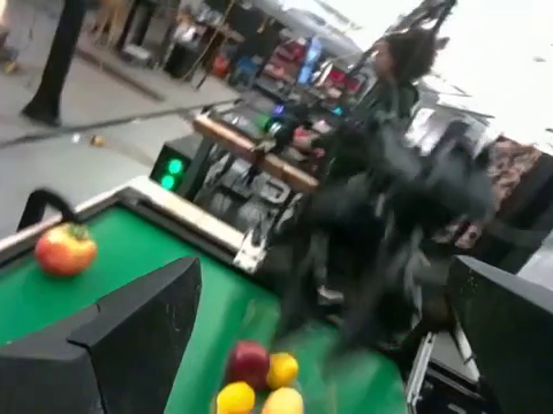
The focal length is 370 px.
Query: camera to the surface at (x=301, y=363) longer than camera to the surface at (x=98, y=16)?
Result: No
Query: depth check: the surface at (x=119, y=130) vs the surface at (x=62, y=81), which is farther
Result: The surface at (x=119, y=130)
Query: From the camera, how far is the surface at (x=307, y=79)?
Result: 11.4 feet
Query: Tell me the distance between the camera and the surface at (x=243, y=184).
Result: 10.2 feet
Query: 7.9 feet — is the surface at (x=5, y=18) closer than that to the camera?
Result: No
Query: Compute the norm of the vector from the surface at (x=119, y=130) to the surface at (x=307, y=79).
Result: 5.9 feet
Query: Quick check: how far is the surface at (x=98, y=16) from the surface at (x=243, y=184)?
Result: 12.8 feet
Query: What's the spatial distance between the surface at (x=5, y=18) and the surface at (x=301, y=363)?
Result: 15.8 feet
